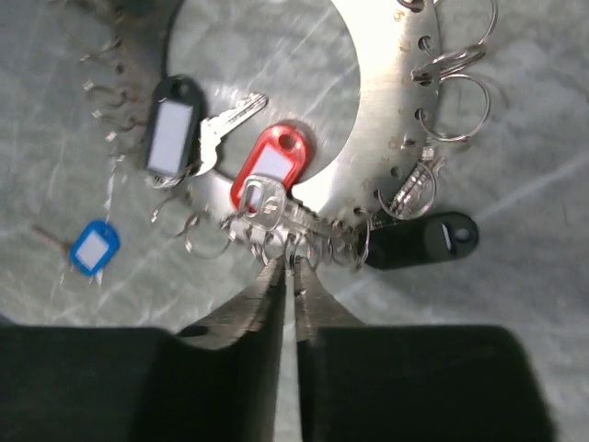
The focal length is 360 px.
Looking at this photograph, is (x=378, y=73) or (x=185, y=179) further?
(x=185, y=179)

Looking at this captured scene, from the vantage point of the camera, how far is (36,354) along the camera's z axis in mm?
33

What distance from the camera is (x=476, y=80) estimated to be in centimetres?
12.0

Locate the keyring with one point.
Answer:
(396, 110)

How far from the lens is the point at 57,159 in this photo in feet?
0.662

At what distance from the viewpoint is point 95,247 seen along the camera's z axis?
21.8 cm

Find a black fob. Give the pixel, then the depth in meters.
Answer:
(423, 241), 0.146 meters

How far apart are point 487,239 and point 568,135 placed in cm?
4.5

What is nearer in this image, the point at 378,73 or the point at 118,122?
the point at 378,73

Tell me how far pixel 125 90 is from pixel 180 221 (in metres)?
0.068

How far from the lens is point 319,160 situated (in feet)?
0.495

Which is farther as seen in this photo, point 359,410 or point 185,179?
point 185,179

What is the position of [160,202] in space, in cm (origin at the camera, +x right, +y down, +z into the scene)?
(-7.4, -0.9, 19.0)

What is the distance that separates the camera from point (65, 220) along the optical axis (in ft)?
0.729

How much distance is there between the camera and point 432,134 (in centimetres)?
13.2

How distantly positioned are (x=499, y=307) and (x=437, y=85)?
3.76 inches

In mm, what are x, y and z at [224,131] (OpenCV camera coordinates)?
(-34, -38, 157)

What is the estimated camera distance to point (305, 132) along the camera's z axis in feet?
0.484

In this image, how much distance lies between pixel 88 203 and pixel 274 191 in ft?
0.406
